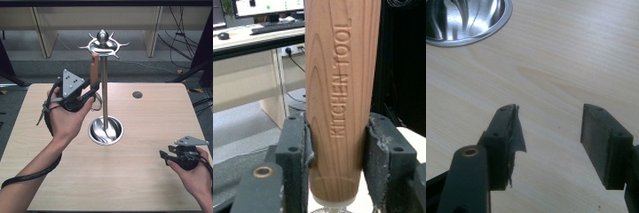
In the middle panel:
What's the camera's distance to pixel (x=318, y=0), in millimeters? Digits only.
86
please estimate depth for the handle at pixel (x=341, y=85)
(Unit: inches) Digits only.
3.6
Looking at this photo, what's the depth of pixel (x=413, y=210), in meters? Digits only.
0.074
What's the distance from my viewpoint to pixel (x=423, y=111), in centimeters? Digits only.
105.3
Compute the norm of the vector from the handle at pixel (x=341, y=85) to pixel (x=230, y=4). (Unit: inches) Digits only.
76.0
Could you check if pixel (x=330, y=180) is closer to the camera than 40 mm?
No
